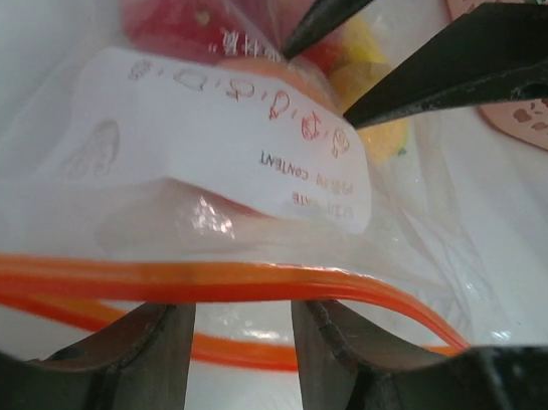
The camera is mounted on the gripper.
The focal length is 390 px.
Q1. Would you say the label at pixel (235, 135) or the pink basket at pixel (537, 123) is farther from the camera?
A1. pink basket

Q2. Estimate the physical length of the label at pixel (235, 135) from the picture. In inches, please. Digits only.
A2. 4.4

